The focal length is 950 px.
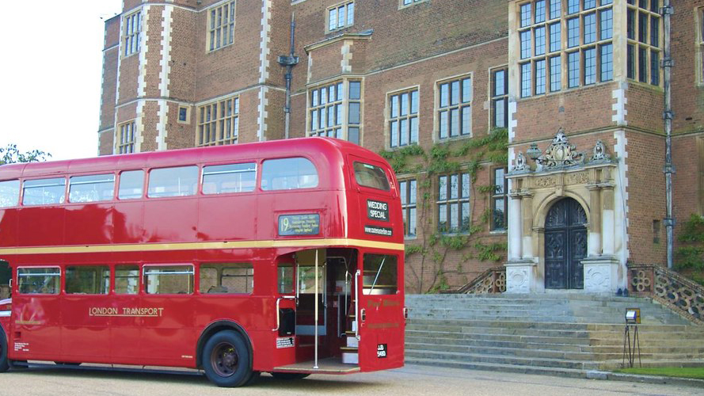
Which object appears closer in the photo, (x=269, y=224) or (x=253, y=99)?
(x=269, y=224)

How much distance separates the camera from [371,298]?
14.0 m

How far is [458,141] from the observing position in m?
27.3

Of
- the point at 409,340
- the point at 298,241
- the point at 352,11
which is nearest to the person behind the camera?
the point at 298,241

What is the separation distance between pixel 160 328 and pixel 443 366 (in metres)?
5.86

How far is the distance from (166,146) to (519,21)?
16629 millimetres

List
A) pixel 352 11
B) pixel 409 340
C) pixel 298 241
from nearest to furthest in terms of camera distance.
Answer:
1. pixel 298 241
2. pixel 409 340
3. pixel 352 11

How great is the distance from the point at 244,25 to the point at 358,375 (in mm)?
21133

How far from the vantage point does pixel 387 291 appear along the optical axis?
47.2ft

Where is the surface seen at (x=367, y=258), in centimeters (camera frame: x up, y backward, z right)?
(-88, -1393, 23)

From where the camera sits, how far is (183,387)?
1375 centimetres

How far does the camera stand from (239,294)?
14295 millimetres

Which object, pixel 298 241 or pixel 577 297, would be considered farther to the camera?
pixel 577 297

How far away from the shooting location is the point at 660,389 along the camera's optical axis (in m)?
14.0

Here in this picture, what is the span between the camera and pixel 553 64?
2298 cm

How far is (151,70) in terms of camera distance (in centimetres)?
3620

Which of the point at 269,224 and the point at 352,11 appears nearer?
the point at 269,224

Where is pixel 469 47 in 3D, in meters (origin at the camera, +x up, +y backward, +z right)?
(4.30, -27.27, 3.36)

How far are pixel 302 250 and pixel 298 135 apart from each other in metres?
18.8

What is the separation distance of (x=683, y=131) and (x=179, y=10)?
2144 cm

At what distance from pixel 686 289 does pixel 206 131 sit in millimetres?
20841

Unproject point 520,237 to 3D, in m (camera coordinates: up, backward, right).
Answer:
(-0.96, -23.35, 4.13)

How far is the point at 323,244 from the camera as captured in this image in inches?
526
